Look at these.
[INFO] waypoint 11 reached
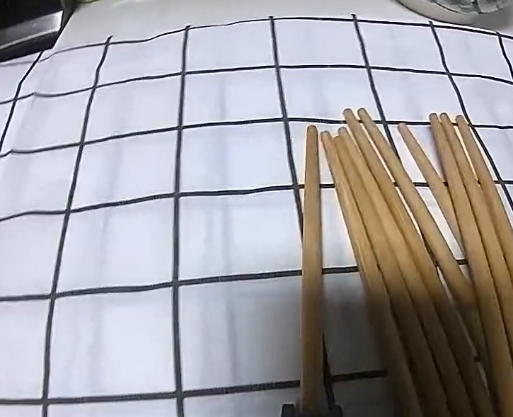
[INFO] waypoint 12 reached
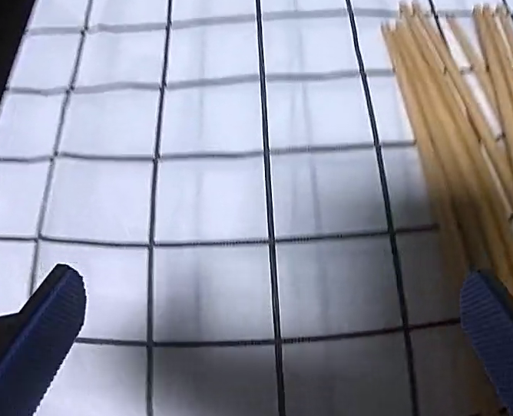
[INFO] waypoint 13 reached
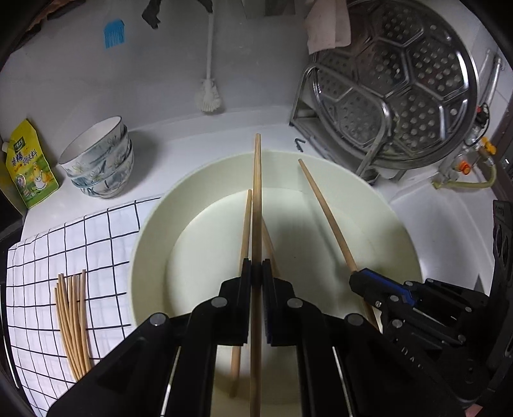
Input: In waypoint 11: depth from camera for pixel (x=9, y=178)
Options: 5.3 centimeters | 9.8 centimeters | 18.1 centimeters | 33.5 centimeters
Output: 18.1 centimeters
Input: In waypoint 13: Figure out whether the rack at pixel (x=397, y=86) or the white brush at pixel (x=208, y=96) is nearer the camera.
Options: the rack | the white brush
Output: the rack
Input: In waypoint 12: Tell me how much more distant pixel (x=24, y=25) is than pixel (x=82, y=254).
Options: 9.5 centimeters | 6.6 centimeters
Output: 6.6 centimeters
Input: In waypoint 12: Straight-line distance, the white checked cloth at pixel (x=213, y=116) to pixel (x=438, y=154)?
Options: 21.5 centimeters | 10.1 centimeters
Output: 10.1 centimeters
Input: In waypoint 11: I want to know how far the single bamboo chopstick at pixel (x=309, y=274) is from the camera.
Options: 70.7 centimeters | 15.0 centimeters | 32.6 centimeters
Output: 15.0 centimeters
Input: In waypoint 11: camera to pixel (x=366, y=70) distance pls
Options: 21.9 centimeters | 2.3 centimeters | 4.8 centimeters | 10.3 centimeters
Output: 21.9 centimeters
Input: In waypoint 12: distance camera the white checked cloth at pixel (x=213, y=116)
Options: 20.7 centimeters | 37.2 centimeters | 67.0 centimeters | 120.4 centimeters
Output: 20.7 centimeters
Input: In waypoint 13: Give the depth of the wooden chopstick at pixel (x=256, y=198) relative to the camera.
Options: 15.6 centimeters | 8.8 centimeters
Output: 15.6 centimeters
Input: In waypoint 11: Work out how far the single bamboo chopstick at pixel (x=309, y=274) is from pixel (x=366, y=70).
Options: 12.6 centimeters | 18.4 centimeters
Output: 12.6 centimeters
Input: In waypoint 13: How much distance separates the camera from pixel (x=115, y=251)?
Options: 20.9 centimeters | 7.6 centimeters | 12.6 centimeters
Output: 20.9 centimeters
